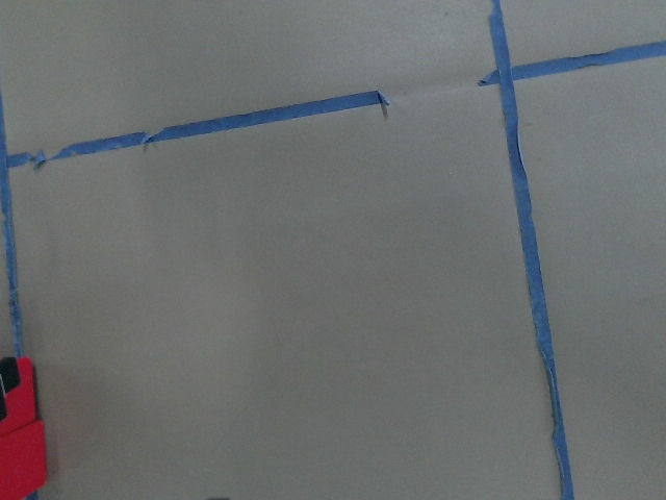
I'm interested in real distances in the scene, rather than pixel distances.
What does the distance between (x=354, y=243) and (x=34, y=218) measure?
25.7 cm

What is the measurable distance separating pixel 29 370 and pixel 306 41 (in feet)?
1.080

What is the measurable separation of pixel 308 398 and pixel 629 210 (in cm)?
26.1

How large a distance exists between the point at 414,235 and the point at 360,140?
0.081 m

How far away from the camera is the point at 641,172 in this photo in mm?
332

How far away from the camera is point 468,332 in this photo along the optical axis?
34.1 centimetres

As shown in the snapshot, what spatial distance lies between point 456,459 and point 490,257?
0.473 ft

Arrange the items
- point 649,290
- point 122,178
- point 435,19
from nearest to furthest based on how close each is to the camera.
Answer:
point 649,290
point 435,19
point 122,178

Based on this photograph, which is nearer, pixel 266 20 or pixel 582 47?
pixel 582 47

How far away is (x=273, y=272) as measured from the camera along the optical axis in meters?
0.360

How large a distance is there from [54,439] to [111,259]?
0.147 m

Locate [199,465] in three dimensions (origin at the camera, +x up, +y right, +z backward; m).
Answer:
(-0.162, -0.101, -0.359)

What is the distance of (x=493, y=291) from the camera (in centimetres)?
34.0

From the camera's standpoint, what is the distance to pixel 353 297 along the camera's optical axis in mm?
352

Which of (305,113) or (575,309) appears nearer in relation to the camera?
(575,309)

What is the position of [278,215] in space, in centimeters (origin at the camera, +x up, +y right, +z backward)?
(2.5, -4.2, -36.1)

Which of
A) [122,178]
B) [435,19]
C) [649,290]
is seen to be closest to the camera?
[649,290]

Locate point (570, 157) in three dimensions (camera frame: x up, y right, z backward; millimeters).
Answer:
(64, 166, -338)

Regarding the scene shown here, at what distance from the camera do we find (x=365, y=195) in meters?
0.354

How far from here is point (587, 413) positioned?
32.9cm

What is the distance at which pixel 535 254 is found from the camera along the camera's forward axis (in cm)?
33.8

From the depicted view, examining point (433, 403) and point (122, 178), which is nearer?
point (433, 403)

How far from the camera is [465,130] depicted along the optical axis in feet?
1.140
